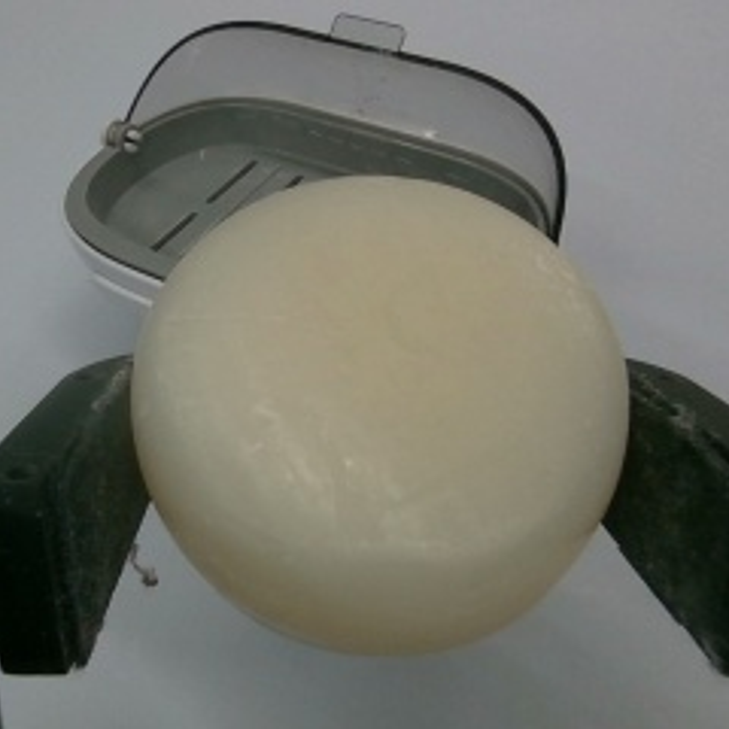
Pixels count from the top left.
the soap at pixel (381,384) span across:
6.0 centimeters.
